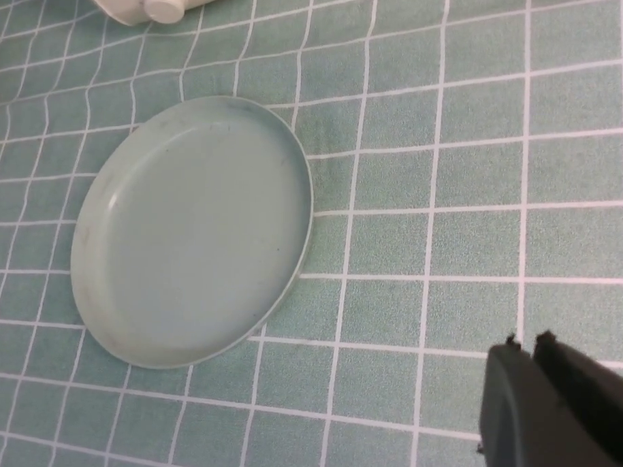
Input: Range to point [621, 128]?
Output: approximately 32.7cm
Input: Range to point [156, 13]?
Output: approximately 44.6cm
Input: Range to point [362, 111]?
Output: approximately 39.8cm
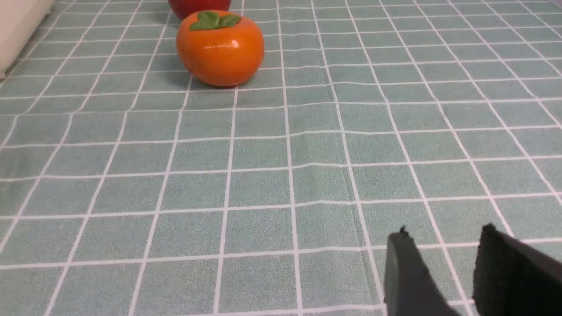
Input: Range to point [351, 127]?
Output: approximately 35.3cm
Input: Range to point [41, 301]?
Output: approximately 23.5cm
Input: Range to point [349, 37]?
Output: approximately 48.4cm
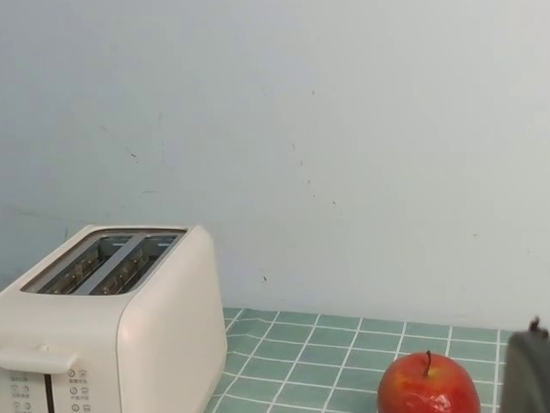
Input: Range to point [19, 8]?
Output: approximately 87.4cm
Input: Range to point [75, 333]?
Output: approximately 52.5cm
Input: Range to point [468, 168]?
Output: approximately 78.9cm
